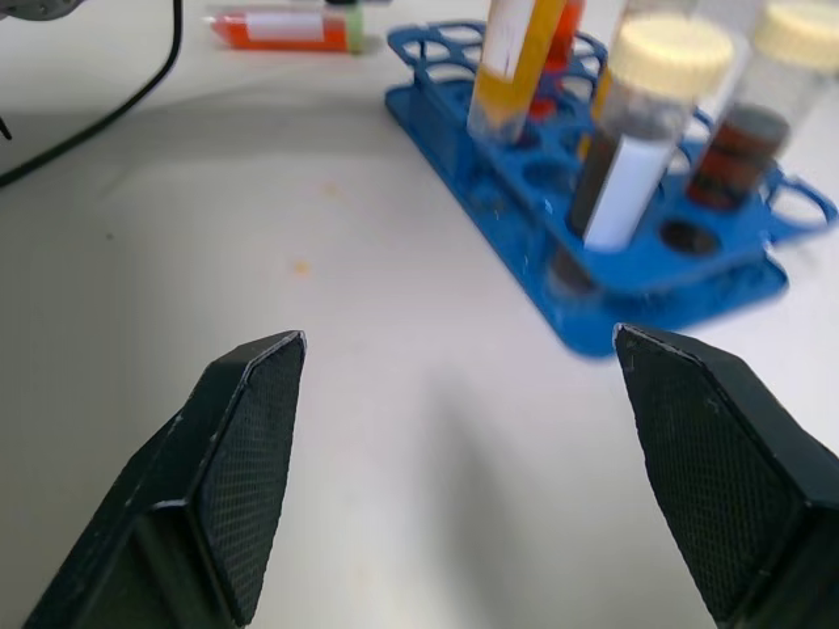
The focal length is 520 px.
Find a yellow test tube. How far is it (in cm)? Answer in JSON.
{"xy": [519, 25], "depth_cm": 20.9}
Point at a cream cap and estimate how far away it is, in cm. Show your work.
Position in the image: (669, 55)
Endpoints: (618, 37), (726, 71)
Span in the image = sqrt((726 - 618)**2 + (71 - 37)**2) = 113 px
Actual span ~ 3.5 cm
Distance from the camera = focal length * actual span / span in the image = 520 * 3.5 / 113 = 16.1 cm
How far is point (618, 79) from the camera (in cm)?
16.4
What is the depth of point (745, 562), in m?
0.064
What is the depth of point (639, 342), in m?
0.092
